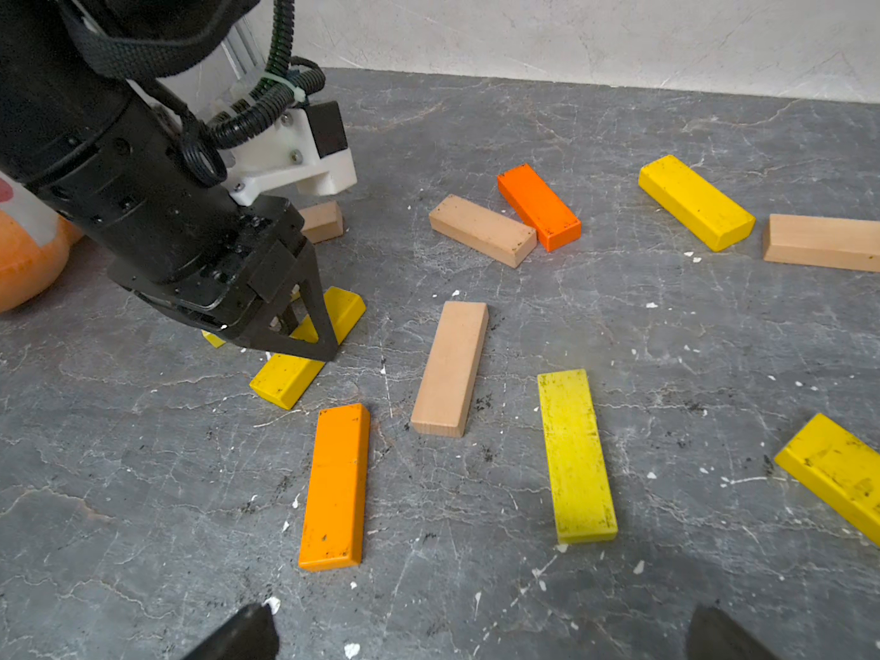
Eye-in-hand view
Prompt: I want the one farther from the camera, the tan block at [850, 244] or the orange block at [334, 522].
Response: The tan block sits farther back.

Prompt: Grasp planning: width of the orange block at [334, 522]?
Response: That'd be about 0.03 m.

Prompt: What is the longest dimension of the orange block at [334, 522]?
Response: around 0.09 m

